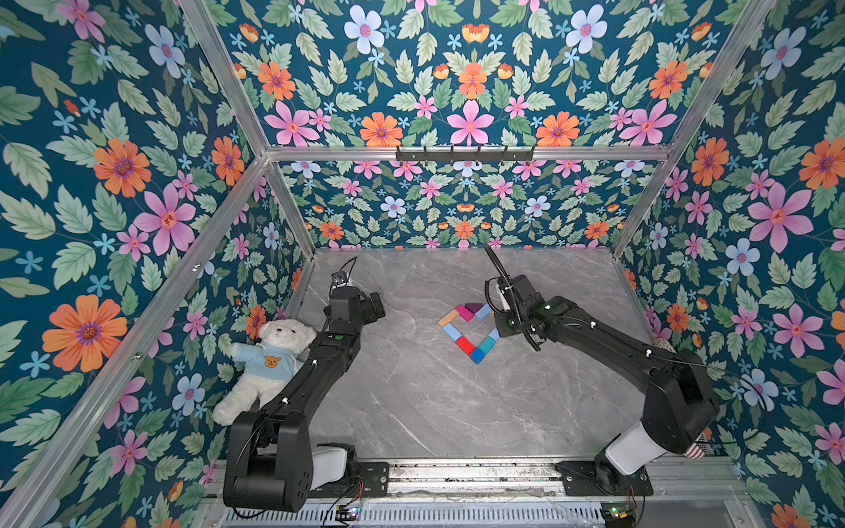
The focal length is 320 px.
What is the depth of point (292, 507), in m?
0.417
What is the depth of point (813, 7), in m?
0.599
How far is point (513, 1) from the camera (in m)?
0.687
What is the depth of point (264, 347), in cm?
87.6
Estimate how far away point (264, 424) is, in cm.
44.6
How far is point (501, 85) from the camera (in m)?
0.820
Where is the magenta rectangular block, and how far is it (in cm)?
(463, 312), 103.8 cm
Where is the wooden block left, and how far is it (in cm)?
(453, 314), 102.9 cm
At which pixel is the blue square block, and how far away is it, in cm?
(477, 354), 94.8 cm
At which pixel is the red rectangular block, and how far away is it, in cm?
(464, 344), 98.5 cm
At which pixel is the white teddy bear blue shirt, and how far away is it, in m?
(267, 363), 0.849 m
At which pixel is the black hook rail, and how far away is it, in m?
(403, 152), 0.932 m
